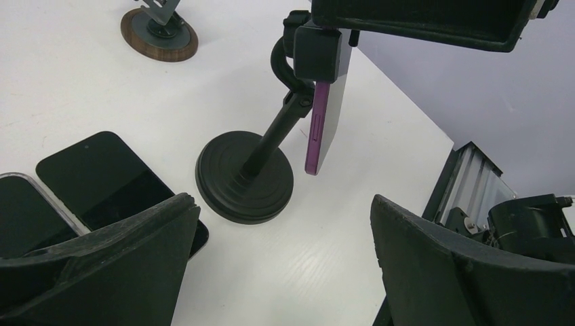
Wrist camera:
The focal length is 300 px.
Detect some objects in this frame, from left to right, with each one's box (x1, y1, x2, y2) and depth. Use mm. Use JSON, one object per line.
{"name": "black smartphone", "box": [0, 173, 78, 259], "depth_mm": 224}
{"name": "black smartphone", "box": [36, 131, 209, 257], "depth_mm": 262}
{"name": "black phone stand", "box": [120, 0, 199, 62], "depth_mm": 371}
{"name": "black phone stand", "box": [195, 12, 315, 224], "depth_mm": 324}
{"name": "purple smartphone", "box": [305, 29, 353, 175], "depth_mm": 173}

